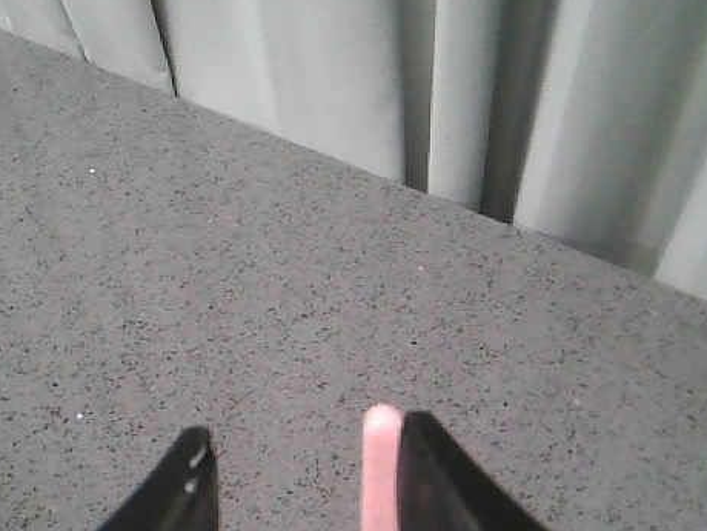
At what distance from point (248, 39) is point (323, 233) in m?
0.142

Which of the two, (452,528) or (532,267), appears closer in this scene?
(452,528)

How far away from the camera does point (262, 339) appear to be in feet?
1.317

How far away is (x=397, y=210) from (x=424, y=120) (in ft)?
0.192

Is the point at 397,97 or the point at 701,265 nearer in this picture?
the point at 701,265

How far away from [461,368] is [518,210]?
136mm

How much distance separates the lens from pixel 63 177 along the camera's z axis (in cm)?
49.7

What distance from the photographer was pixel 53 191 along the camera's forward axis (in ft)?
1.598

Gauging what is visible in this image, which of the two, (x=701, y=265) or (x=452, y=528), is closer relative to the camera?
(x=452, y=528)

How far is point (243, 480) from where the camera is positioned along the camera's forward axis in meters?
0.343

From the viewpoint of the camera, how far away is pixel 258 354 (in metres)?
0.394

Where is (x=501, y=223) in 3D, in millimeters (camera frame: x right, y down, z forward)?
(90, -25, 468)

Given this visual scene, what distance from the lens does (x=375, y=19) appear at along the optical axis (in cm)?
43.3

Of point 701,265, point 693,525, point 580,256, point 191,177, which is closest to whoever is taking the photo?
point 693,525

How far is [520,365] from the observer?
0.392 m

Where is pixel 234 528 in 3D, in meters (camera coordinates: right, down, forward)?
(-0.052, 0.114, 0.326)

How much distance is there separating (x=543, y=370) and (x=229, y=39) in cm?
29.6

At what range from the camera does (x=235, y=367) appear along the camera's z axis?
0.388 meters

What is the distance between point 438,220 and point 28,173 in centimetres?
27.5

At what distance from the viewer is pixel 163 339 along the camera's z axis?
400mm

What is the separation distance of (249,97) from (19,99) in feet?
0.606

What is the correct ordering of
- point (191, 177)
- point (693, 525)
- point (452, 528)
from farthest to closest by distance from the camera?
1. point (191, 177)
2. point (693, 525)
3. point (452, 528)

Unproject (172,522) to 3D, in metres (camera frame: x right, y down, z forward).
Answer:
(-0.020, 0.028, 0.082)
